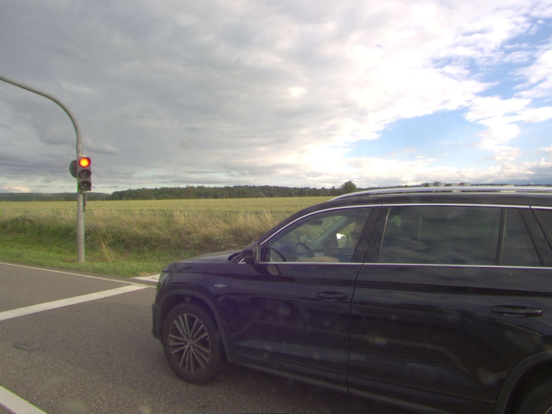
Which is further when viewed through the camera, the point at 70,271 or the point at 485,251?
the point at 70,271

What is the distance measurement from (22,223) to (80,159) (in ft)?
44.7

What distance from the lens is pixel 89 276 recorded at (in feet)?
27.1

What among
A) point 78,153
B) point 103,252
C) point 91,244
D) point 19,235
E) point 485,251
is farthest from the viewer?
point 19,235

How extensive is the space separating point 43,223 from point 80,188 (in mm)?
11139

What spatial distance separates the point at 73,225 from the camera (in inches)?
685

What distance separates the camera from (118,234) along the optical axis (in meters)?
15.1

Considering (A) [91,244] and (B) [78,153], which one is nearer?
(B) [78,153]

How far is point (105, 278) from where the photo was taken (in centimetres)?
808

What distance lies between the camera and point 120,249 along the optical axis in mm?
14418

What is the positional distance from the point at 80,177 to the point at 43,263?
2.85m

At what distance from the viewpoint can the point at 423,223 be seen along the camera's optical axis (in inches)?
87.6

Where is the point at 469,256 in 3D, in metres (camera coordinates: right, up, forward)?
(1.25, -0.31, 2.22)

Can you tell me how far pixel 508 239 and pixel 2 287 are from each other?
8902 millimetres

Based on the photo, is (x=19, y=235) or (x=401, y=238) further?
(x=19, y=235)

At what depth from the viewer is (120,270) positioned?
29.0 feet

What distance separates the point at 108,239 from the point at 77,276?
23.5ft

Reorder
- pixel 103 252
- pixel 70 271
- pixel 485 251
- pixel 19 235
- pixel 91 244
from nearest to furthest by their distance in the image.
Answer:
pixel 485 251 < pixel 70 271 < pixel 103 252 < pixel 91 244 < pixel 19 235

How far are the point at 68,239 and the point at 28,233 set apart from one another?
185 inches

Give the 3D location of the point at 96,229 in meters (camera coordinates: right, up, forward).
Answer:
(-8.86, -1.08, 16.50)

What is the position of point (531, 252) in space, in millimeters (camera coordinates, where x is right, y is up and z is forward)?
(1483, -255, 2005)

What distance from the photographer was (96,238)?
15.8m

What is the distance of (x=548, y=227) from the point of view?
1.88 m
